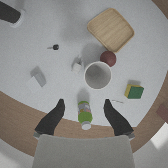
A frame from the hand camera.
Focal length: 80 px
Is the sponge at 133,91 nearer the camera than the charger at 76,67, or is it the reverse? Format: JSON
=> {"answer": "charger"}
Depth comparison between the spot at pixel 24,113 and the bottle at 84,114: which is farther? Format: JSON
=> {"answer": "spot at pixel 24,113"}
Measure the straight-line distance from the key at 54,47 to the charger at 76,67. Measure in cm. Format: JSON
=> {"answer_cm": 11.1}
9.4 centimeters — is the ball at 108,58 closer than that to the camera? Format: JSON
=> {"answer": false}
From where the camera stands, is the key at 54,47 or the spot at pixel 35,96 closer? Format: JSON
=> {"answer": "key at 54,47"}
What depth would a depth sensor at the camera report for the tray at 111,29, in cm? Format: JSON
=> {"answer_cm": 23.2}
What distance separates the cup at 97,75 from the camera, in cm? Format: JSON
=> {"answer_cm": 27.5}
